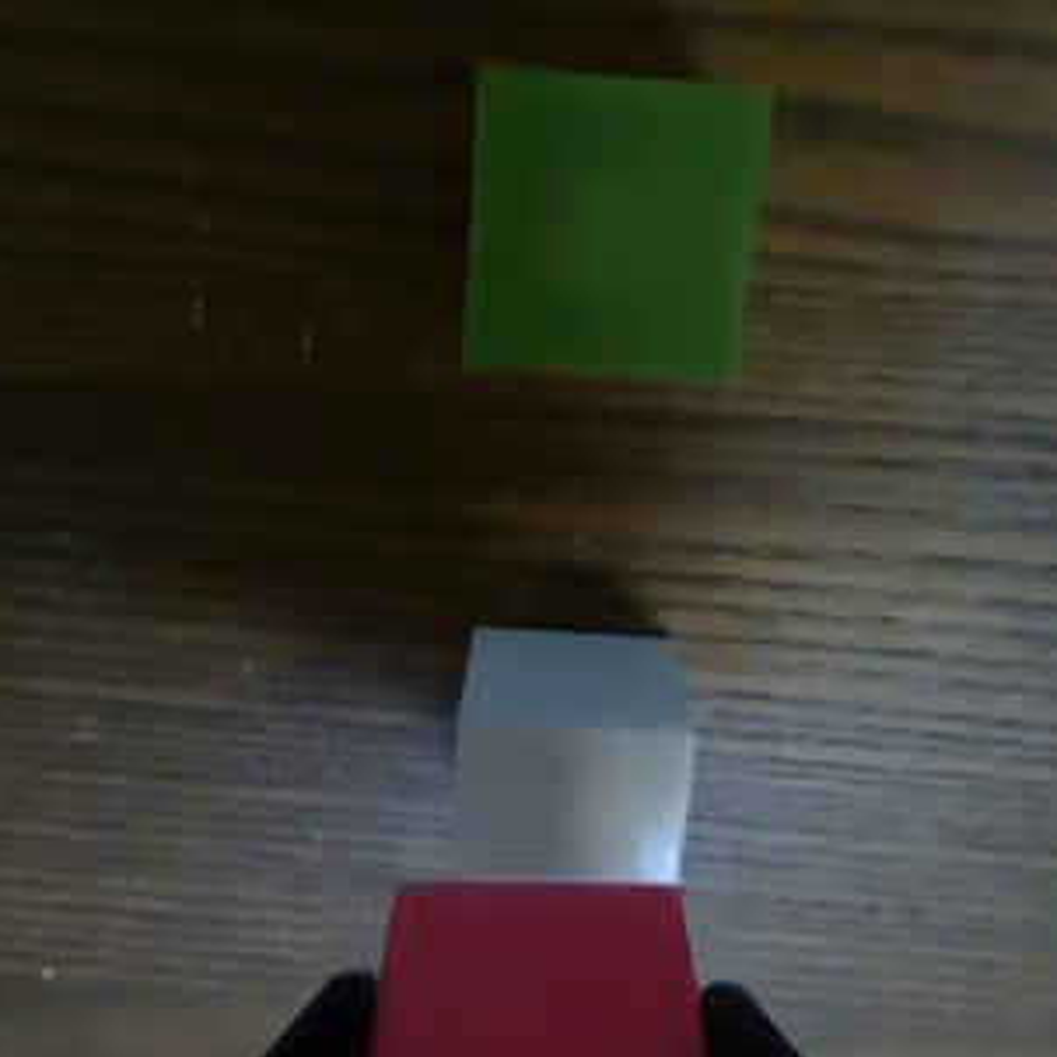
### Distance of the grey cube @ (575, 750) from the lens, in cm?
12.2 cm

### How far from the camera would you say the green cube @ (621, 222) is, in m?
0.101 m

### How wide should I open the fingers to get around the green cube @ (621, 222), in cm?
2.5 cm

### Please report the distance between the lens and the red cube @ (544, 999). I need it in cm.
8.6 cm

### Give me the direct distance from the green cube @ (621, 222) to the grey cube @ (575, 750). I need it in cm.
5.4 cm

